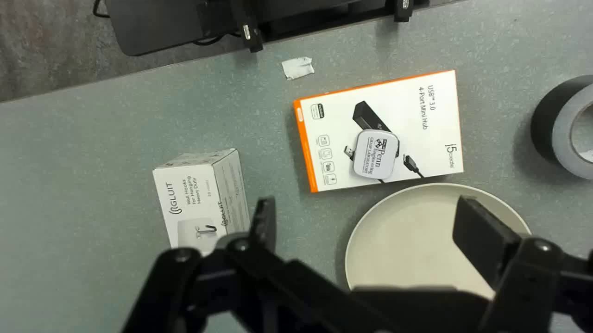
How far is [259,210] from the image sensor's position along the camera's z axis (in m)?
0.14

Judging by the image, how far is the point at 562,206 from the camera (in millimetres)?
458

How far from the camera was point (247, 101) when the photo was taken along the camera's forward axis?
0.49 metres

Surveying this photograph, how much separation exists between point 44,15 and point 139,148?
4.211 ft

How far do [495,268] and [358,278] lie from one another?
0.41 metres

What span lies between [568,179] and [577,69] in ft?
0.46

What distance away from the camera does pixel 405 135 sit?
42.2 cm

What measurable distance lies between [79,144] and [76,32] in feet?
3.63

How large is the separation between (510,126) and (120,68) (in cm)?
141.5

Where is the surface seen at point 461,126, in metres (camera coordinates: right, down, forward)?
(0.216, -0.056, 0.449)

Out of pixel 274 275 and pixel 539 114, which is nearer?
pixel 274 275

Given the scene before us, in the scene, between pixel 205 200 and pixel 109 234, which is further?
pixel 109 234

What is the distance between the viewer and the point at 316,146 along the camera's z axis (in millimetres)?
446

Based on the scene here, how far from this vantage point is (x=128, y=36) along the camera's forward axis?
51.4cm

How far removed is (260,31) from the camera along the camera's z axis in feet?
1.48

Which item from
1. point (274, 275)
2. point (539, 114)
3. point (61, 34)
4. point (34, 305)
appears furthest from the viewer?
point (61, 34)

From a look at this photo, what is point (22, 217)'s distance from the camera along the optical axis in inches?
24.07

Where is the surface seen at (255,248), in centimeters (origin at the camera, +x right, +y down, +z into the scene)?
(-1.4, 2.7, 11.4)

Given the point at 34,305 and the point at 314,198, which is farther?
the point at 34,305

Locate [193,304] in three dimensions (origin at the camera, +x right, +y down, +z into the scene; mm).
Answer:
(-31, 41, 102)

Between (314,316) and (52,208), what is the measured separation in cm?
67.6

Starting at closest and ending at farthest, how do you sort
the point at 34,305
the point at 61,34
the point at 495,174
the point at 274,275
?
1. the point at 274,275
2. the point at 495,174
3. the point at 34,305
4. the point at 61,34

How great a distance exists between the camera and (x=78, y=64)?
55.31 inches
